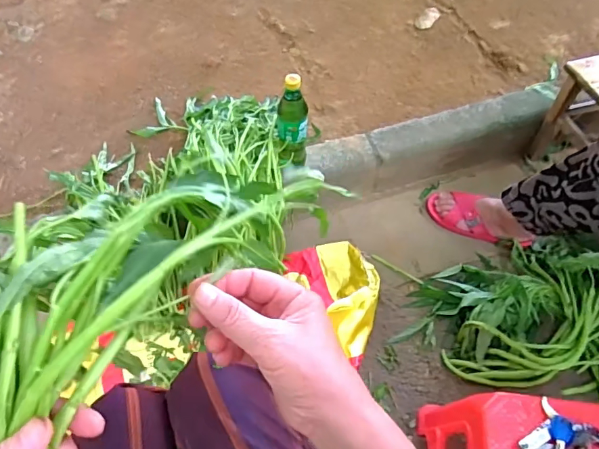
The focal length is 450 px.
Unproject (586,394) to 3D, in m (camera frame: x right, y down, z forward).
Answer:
(0.574, 0.342, 0.954)

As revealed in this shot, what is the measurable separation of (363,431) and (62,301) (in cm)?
21.0

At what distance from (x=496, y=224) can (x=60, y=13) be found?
158.1 centimetres

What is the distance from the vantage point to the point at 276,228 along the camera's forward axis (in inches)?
38.36

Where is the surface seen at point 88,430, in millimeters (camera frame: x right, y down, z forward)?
(-137, 134, 283)

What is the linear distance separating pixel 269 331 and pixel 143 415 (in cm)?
22.8

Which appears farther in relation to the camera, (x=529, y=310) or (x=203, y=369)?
(x=529, y=310)

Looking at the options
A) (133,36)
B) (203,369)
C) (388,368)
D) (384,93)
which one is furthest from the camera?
(133,36)

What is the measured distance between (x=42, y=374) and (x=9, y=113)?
1282 mm

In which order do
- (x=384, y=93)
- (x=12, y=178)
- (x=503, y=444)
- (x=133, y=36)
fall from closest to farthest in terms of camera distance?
(x=503, y=444)
(x=12, y=178)
(x=384, y=93)
(x=133, y=36)

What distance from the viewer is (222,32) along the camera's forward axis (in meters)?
1.50

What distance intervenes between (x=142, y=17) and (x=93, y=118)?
19.76 inches

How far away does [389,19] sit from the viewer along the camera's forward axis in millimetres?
1517

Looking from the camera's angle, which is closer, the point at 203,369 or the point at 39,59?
the point at 203,369

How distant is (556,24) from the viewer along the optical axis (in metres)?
1.55

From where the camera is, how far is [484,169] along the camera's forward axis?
1.32 meters

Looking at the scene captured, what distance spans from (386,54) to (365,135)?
1.406 feet

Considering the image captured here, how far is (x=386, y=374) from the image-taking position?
3.126ft

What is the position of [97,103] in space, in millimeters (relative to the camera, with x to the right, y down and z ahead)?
(-596, -358, 1291)

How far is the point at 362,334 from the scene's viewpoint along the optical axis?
0.89 metres

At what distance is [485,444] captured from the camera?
0.64 meters

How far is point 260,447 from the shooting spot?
0.40m

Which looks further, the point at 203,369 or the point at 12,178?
the point at 12,178
